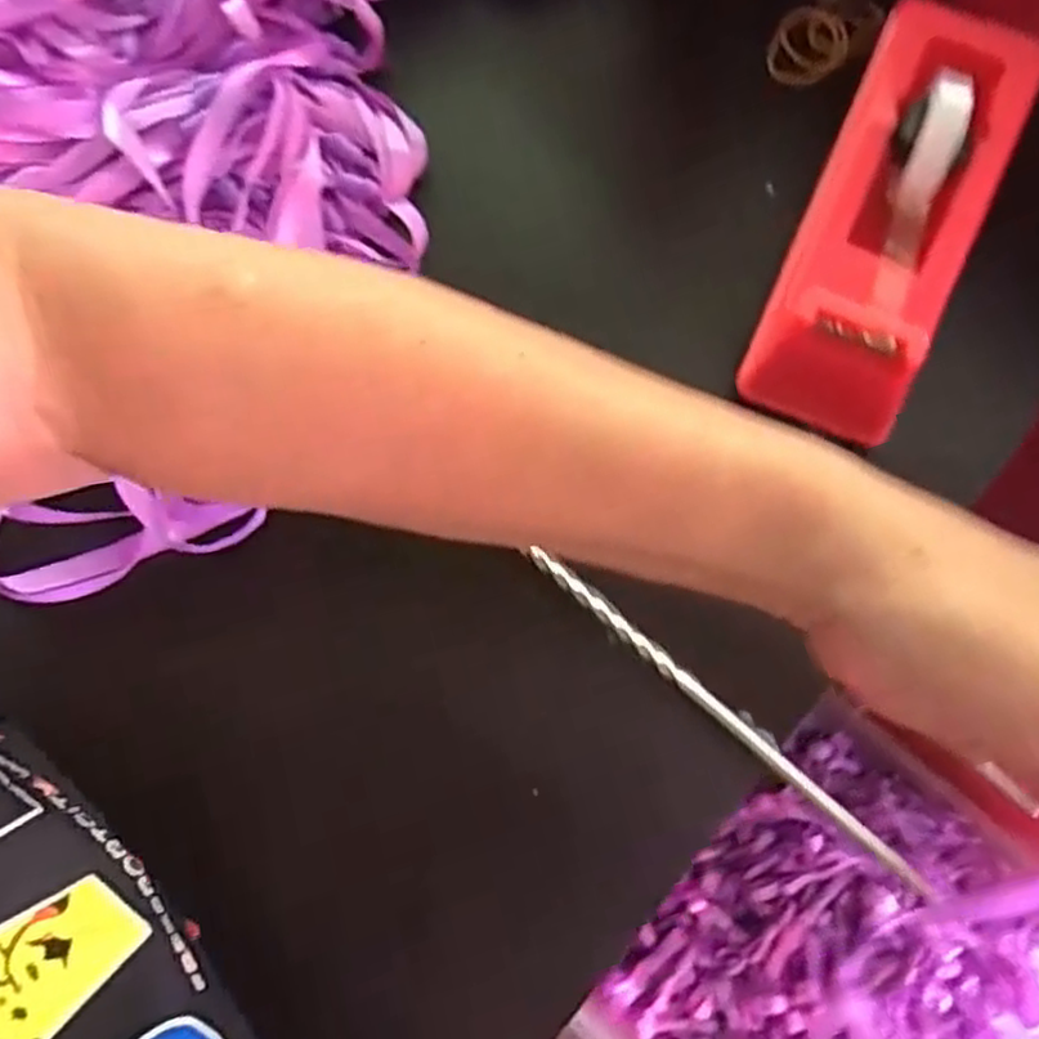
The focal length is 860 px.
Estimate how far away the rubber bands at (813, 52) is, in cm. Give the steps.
Endpoints: (767, 46), (850, 46)
Physical span ≈ 3.8 cm
Span in pixels = 850 - 767 = 83 px
Depth = focal length × physical span / span in pixels = 860 × 3.8 / 83 = 39.4 cm
